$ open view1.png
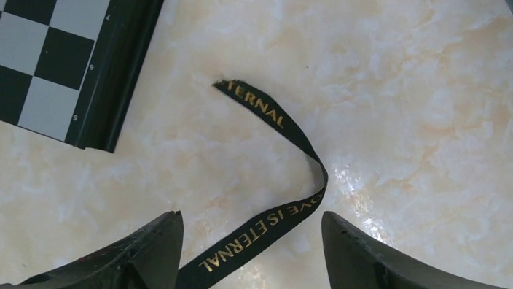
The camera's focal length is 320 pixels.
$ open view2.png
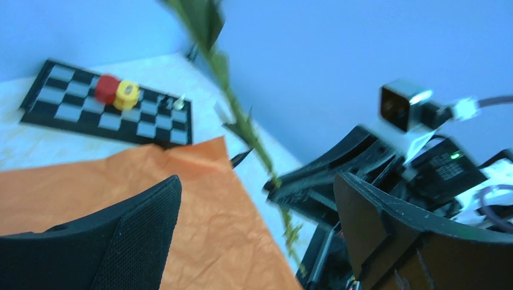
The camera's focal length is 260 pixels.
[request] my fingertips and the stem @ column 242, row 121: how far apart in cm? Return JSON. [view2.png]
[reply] {"answer_cm": 5.9}
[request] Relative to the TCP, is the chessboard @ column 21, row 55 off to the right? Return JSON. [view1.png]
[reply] {"answer": false}
